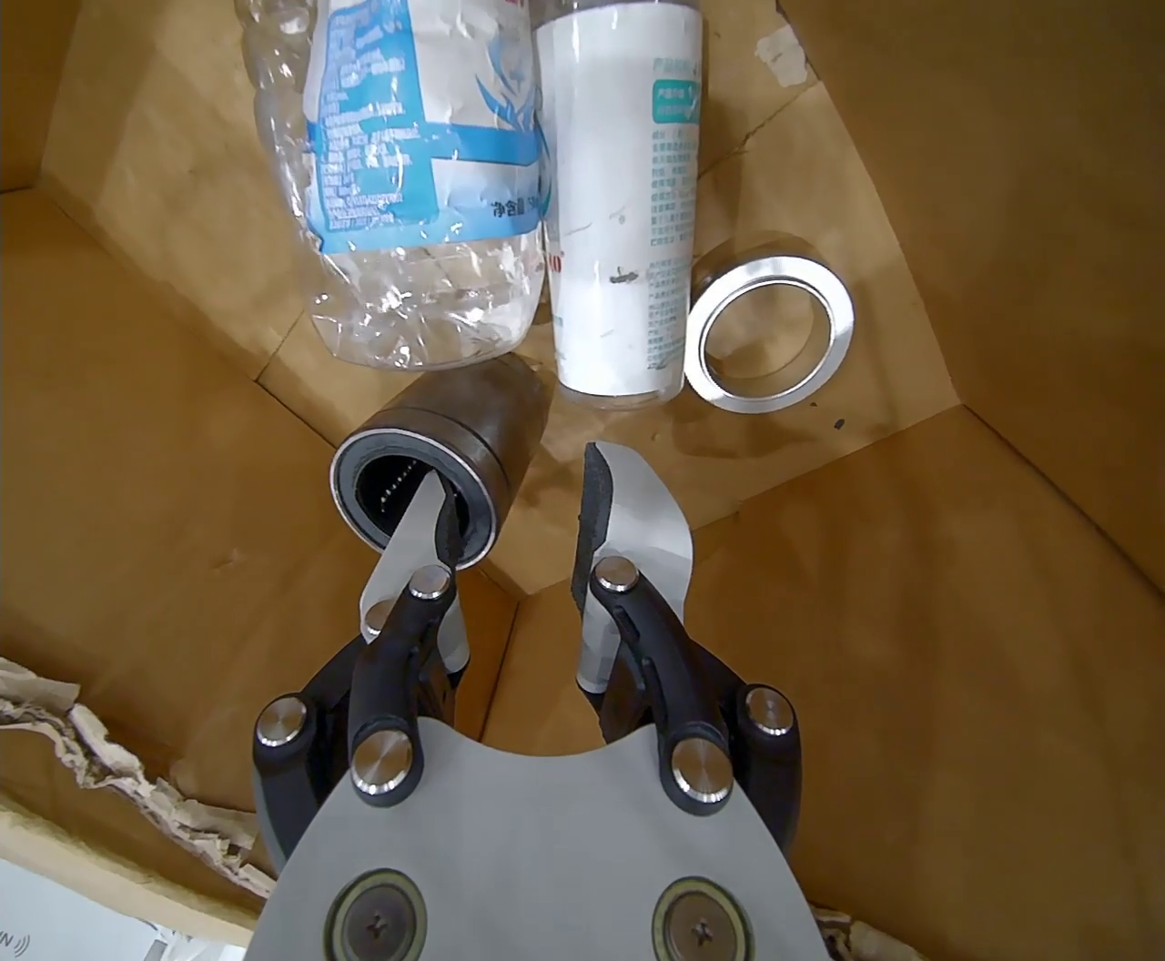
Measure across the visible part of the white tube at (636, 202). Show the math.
Physical size ≈ 3.6 cm
Edges: (549, 202), (695, 202)
Size in the image = 695 - 549 = 146 px
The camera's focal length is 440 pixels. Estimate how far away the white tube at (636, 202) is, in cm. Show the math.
Depth = focal length · physical size / size in the image = 440 · 3.6 / 146 = 10.8 cm
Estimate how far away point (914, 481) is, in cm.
14.0
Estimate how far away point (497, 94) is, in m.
0.08
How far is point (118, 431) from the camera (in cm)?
14.4
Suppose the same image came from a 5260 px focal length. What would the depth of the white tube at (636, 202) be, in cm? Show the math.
Depth = focal length · physical size / size in the image = 5260 · 3.6 / 146 = 129.7 cm
